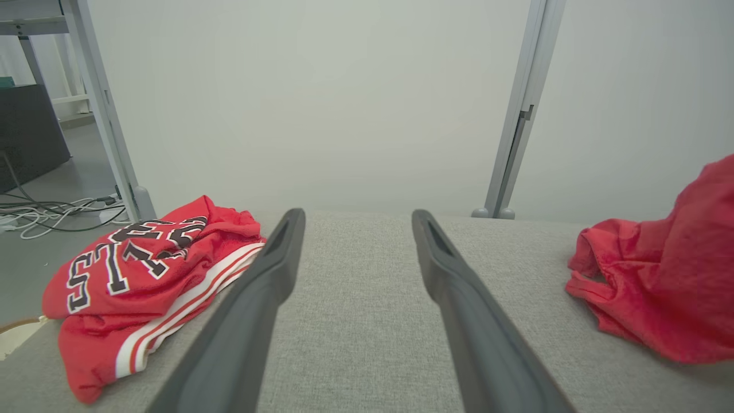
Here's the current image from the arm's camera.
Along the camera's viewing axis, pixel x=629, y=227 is 26.5 cm out.
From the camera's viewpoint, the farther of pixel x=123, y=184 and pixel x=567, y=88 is pixel x=123, y=184.
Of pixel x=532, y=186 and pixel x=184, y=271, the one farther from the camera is pixel x=532, y=186.
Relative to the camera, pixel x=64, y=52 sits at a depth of 214.2 cm.
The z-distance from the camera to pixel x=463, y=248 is 34.9 cm.
